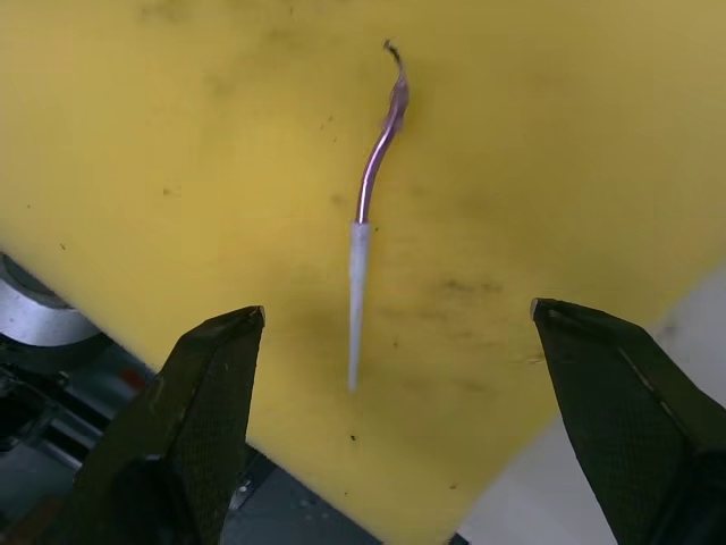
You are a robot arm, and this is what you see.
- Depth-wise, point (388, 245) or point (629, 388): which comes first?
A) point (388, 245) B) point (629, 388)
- B
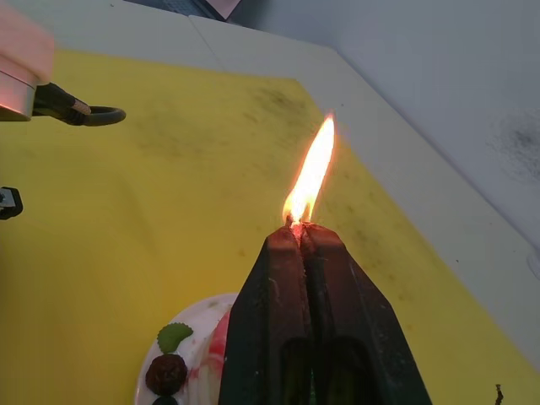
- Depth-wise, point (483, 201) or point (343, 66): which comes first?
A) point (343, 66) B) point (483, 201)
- B
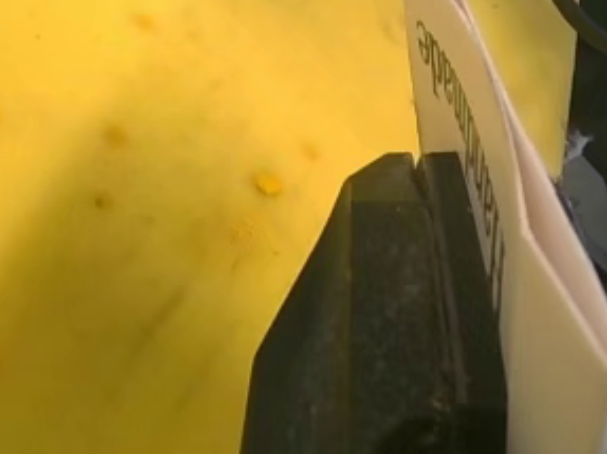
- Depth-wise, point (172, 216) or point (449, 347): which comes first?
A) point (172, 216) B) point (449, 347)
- B
